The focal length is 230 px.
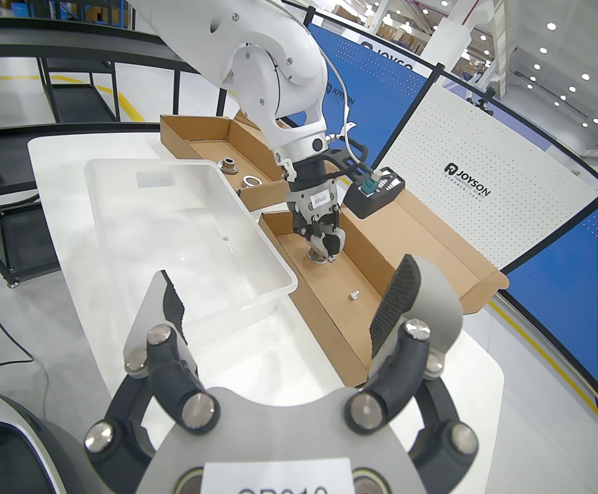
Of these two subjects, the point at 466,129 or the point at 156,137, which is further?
the point at 466,129

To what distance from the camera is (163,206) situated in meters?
0.414

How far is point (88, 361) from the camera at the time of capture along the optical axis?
0.716m

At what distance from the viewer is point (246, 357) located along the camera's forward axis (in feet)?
0.979

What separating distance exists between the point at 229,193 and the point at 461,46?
5.396 metres

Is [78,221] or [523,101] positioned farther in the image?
[523,101]

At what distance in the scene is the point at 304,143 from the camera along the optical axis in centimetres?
27.2

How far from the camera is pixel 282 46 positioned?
8.24 inches

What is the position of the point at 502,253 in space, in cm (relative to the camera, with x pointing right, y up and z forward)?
(155.5, -7.3, 163.0)

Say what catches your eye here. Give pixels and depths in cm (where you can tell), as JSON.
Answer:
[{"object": "white desk", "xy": [467, 374], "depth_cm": 43.2}, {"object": "clear plastic bin", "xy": [187, 220]}]

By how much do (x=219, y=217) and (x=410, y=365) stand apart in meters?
0.427

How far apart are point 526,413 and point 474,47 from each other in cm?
580.7

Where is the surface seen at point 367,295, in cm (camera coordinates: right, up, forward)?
(14.7, -10.4, 45.6)

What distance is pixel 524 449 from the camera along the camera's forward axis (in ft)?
3.555

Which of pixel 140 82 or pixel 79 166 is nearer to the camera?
pixel 79 166

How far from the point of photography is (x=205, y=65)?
240 mm

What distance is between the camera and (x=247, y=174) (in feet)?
1.962

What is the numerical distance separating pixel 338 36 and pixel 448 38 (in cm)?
323.1
